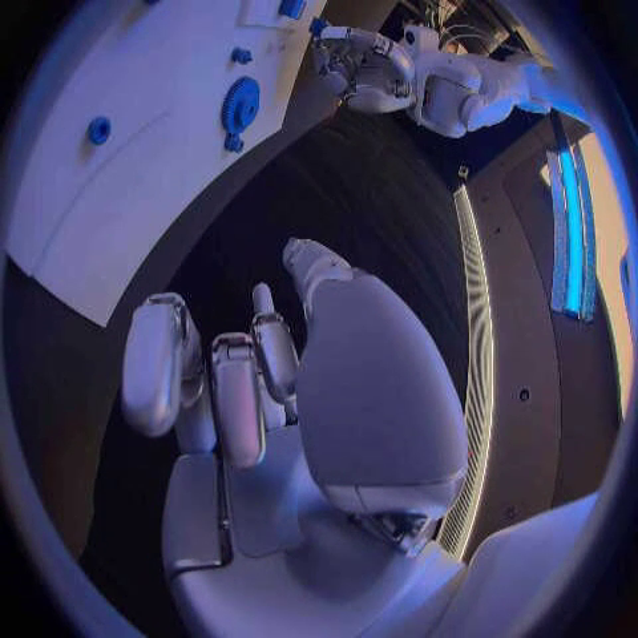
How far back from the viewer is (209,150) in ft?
0.533

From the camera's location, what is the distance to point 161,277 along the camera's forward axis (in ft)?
0.679

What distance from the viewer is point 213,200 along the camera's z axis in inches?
9.69

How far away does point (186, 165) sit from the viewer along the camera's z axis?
143 mm

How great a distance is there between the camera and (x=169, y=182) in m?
0.134

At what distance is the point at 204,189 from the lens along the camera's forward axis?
0.206 meters

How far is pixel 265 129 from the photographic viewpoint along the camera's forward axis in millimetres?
241

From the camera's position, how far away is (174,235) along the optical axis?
0.650 ft
